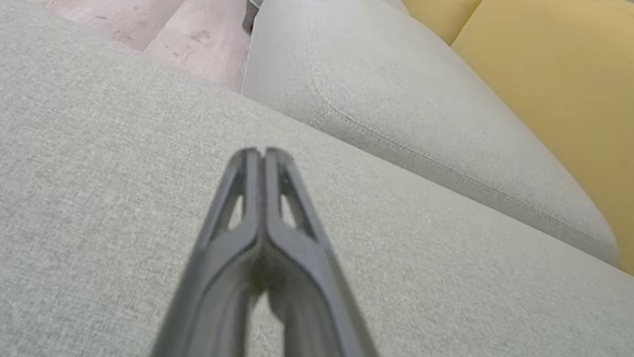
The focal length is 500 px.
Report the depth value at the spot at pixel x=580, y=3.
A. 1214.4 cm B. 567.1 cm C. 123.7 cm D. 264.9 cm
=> C
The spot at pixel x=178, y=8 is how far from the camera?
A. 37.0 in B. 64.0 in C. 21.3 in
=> B
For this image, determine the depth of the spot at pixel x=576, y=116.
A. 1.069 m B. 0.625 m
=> A
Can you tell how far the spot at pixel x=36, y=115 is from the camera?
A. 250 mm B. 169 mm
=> A
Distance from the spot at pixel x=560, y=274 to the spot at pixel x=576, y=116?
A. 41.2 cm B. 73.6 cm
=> B
